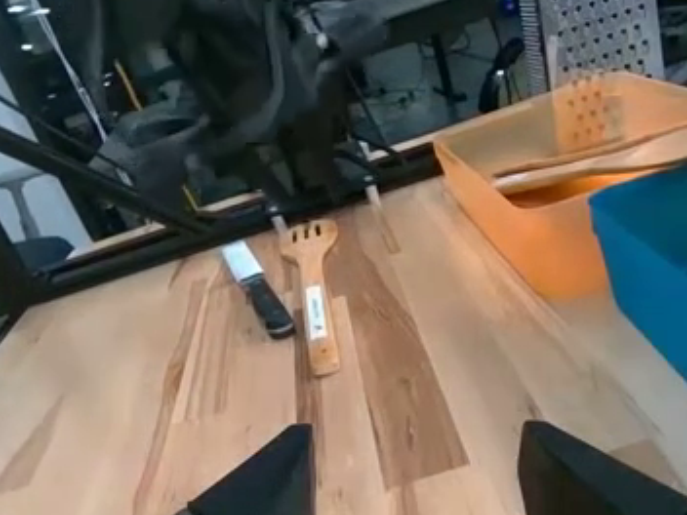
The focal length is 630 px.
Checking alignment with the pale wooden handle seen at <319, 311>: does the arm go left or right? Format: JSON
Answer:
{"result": "left"}
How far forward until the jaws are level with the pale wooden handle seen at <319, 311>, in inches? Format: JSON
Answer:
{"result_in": 14.4}
